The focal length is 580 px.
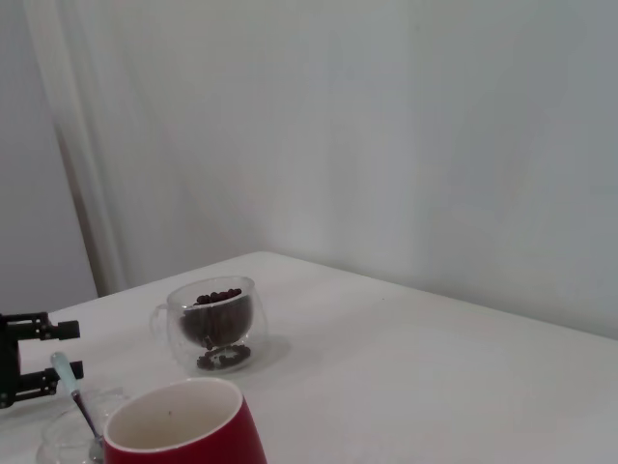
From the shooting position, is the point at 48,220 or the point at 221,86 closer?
the point at 221,86

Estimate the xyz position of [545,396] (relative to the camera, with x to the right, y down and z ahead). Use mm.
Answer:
(177, 126, 455)

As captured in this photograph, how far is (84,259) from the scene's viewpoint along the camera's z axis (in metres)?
1.71

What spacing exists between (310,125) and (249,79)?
0.516ft

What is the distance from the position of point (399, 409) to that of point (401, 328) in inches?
6.21

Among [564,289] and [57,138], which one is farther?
[57,138]

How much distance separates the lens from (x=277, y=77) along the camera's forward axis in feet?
2.83

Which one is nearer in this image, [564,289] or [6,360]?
[6,360]

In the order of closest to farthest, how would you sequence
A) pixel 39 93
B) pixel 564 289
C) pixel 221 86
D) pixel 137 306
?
1. pixel 564 289
2. pixel 137 306
3. pixel 221 86
4. pixel 39 93

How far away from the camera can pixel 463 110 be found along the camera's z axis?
62.2 centimetres

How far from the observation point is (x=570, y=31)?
512 mm

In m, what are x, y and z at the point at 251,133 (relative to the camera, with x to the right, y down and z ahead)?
(-0.105, -0.163, 0.962)

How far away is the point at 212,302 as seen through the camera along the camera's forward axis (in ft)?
1.93

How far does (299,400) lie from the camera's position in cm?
50.4

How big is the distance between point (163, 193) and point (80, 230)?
0.51 m

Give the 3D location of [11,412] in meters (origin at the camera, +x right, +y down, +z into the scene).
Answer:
(-0.293, 0.173, 0.568)

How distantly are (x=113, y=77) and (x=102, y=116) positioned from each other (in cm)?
16.3

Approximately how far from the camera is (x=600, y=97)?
0.51 meters

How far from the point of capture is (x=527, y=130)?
569mm

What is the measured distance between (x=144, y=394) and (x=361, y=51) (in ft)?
1.65

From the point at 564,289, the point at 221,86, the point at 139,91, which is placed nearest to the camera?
the point at 564,289

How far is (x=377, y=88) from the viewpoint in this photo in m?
0.71

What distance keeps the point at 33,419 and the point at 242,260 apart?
488mm
